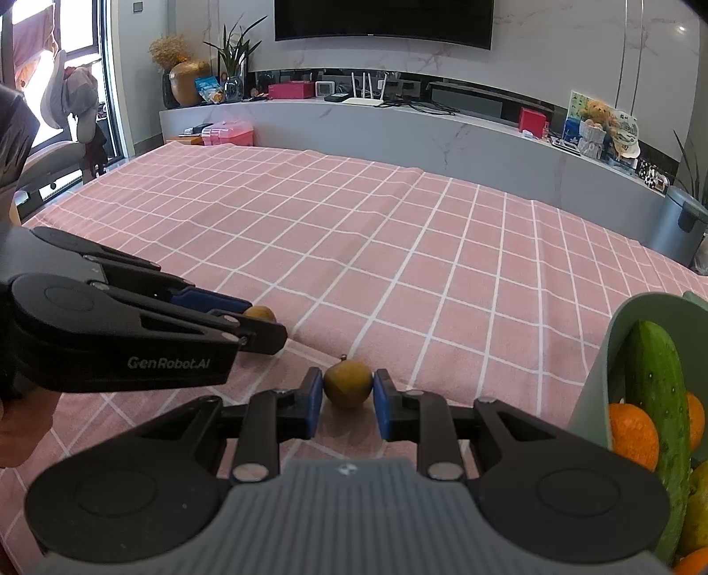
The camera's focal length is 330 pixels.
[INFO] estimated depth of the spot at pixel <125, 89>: 174.5 centimeters
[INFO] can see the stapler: no
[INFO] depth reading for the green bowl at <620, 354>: 12.4 centimeters
